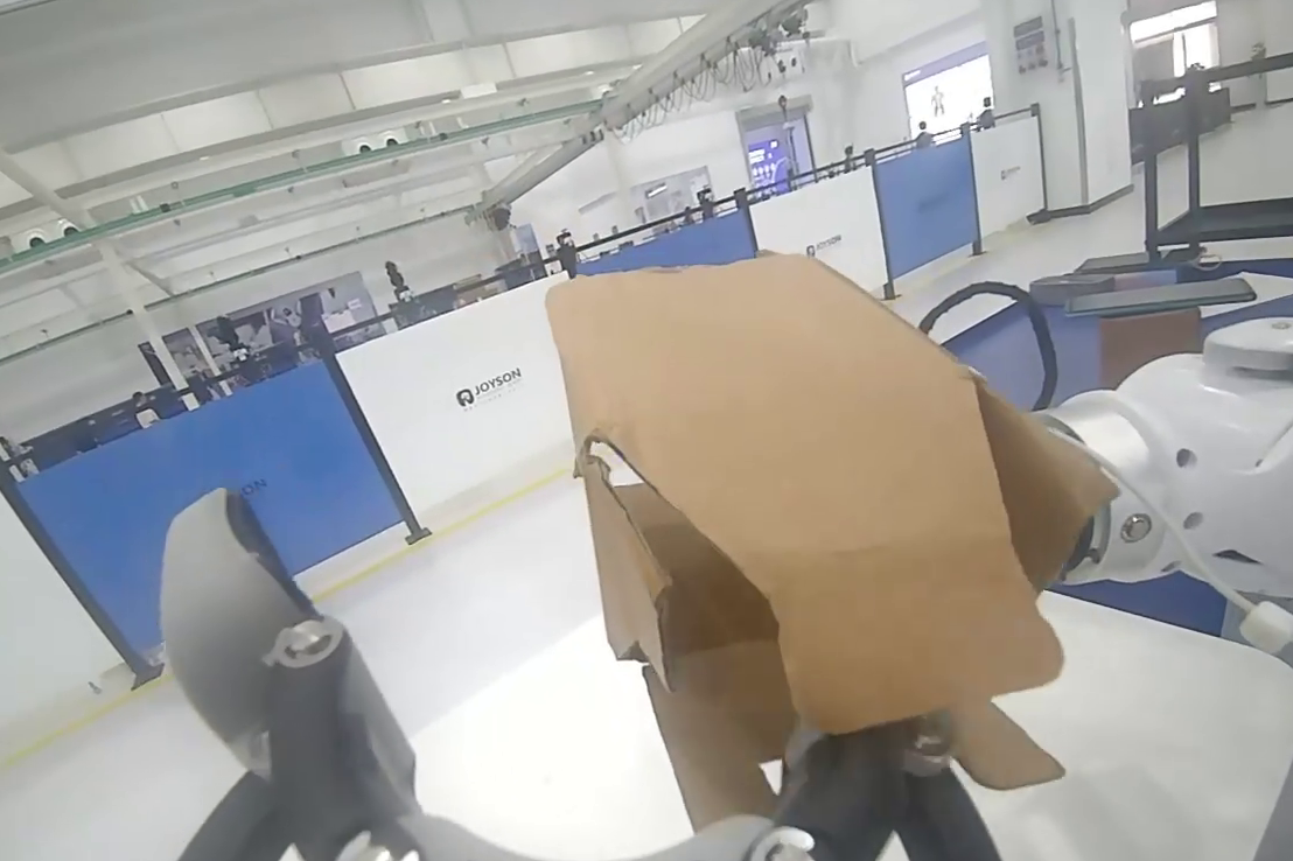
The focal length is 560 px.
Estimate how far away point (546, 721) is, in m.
0.597
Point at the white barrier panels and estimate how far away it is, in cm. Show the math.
Pixel: (425, 454)
Opposite edges: (449, 314), (514, 485)
Apparent span = sqrt((514 - 449)^2 + (485 - 314)^2) = 183 px
Actual span: about 106.5 cm
Depth = focal length * actual span / apparent span = 560 * 106.5 / 183 = 325.9 cm
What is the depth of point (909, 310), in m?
3.989
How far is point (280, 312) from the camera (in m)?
4.767
